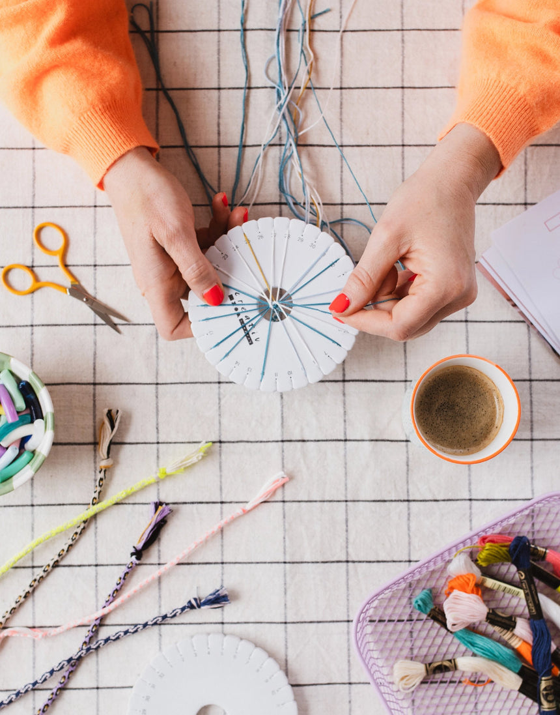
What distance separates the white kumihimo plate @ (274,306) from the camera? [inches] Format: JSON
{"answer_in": 23}

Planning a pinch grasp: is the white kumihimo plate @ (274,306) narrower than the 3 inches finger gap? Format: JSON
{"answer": false}

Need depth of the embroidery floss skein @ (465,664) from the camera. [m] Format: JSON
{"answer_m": 0.63}

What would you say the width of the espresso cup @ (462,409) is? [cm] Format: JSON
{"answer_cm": 9}

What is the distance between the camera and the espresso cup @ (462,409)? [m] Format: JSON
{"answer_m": 0.63}

